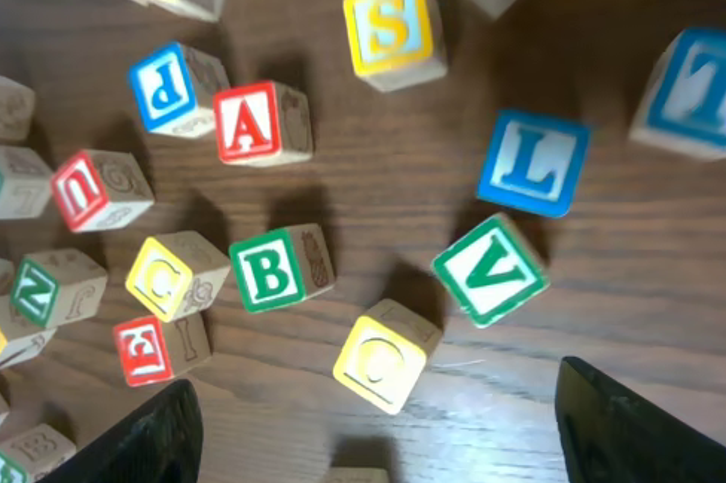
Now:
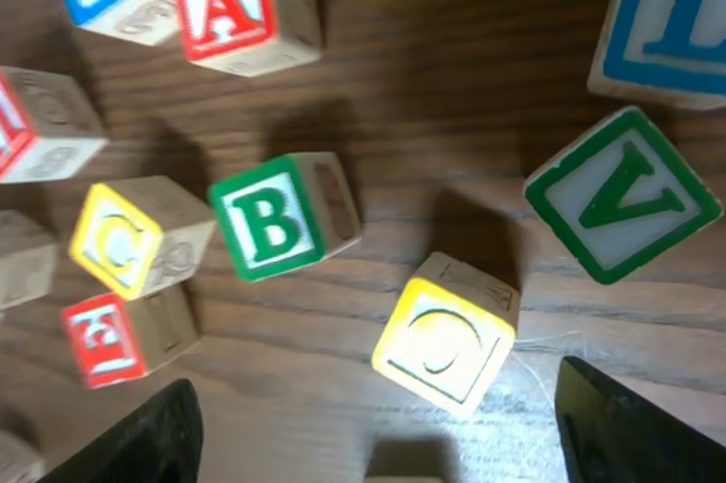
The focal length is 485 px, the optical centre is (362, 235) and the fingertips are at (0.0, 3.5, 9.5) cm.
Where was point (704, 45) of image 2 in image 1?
[534, 180]
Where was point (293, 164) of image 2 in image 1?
[287, 234]
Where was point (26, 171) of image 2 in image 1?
[95, 223]
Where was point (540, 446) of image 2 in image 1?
[455, 445]
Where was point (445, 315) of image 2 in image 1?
[382, 342]
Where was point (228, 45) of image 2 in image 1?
[248, 153]
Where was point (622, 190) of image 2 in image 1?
[490, 265]
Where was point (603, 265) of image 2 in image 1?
[479, 312]
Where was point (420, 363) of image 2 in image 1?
[364, 375]
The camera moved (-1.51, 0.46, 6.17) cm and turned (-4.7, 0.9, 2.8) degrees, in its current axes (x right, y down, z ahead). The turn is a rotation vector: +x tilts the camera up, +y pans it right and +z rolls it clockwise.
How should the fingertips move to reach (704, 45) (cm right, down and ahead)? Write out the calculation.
Match in image 1: (534, 180)
Lens distortion: small
Corrected for the turn = (534, 180) rotated by (4.7, -0.9, -2.8) degrees = (524, 131)
Parallax in x = 524 - 704 = -180 px
Pixels from centre = 524 - 362 = 162 px
Depth = (focal length * move right - pixels from centre * move ahead) / parallax = (485 * (-1.51) - 162 * 6.17) / (-180) = (-732.35 - 999.54) / (-180) = -1731.89 / (-180) = 9.6 cm
Right of the camera = (x - centre x) * depth / focal length = (704 - 362) * 9.6 / 485 = 6.8 cm
Down from the camera = (y - centre y) * depth / focal length = (45 - 235) * 9.6 / 485 = -3.8 cm
Offset = (right, down, depth) - fingertips = (6.8, -3.8, 9.6) - (0.0, 3.5, 9.5) = (6.8, -7.3, 0.1) cm
Between the fingers? no
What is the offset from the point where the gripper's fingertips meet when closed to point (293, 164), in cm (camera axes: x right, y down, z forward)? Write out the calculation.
Match in image 1: (287, 234)
Lens distortion: small
Corrected for the turn = (287, 234) rotated by (4.7, -0.9, -2.8) degrees = (278, 198)
Parallax in y = 198 - 164 = 34 px
Pixels from centre = 198 - 235 = -37 px
Depth = (focal length * move down - pixels from centre * move ahead) / parallax = (485 * 0.46 - (-37) * 6.17) / 34 = (223.1 - (-228.29)) / 34 = 451.39 / 34 = 13.3 cm
Right of the camera = (x - centre x) * depth / focal length = (293 - 362) * 13.3 / 485 = -1.9 cm
Down from the camera = (y - centre y) * depth / focal length = (164 - 235) * 13.3 / 485 = -1.9 cm
Offset = (right, down, depth) - fingertips = (-1.9, -1.9, 13.3) - (0.0, 3.5, 9.5) = (-1.9, -5.4, 3.8) cm
Between the fingers? no
